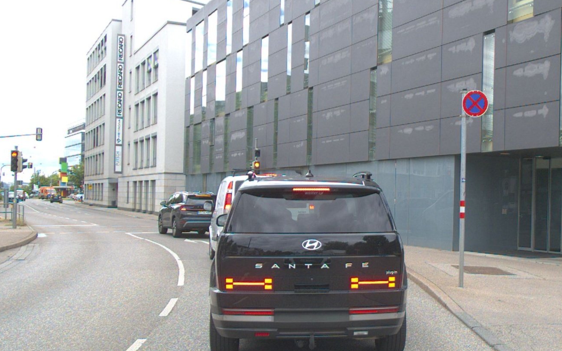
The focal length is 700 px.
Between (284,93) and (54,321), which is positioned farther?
(284,93)

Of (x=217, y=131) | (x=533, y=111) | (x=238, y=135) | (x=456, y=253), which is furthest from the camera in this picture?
(x=217, y=131)

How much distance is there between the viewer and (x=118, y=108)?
7349 centimetres

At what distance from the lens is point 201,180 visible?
153 ft

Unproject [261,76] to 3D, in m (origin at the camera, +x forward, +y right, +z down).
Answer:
(35.94, -0.97, -4.80)

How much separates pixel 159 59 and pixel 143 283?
4771cm

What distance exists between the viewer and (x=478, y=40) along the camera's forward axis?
19452 millimetres

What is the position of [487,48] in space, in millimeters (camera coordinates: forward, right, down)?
(19196, 5776, -3386)

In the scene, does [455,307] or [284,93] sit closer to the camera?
[455,307]

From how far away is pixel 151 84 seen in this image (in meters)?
61.3

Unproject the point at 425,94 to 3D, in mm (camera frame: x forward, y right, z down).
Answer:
(21878, 4572, -2455)

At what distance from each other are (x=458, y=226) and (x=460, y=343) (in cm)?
1370

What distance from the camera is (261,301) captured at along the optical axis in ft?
19.6

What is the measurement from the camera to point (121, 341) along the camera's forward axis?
7642 millimetres

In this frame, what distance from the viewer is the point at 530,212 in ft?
70.4

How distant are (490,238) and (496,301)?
11.8 metres

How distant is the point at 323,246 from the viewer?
5.82 metres

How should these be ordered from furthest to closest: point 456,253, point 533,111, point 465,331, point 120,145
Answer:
point 120,145
point 456,253
point 533,111
point 465,331

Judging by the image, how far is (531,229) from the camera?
21.4 m

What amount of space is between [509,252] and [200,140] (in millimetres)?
29603

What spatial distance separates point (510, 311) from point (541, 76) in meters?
9.74

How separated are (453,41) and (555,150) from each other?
15.0 feet
